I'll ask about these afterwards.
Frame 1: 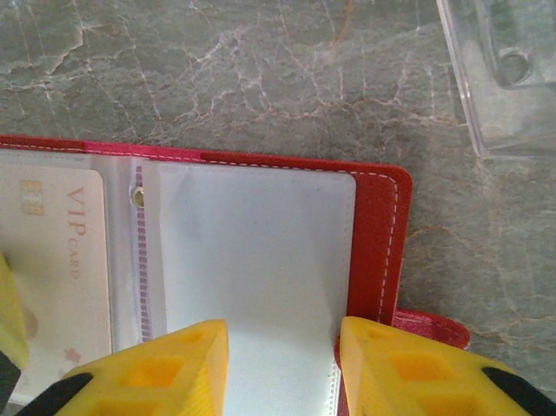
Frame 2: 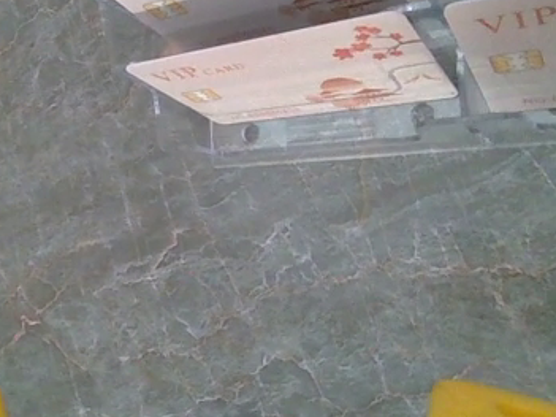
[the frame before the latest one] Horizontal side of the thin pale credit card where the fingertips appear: right
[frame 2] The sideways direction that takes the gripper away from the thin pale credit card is left.
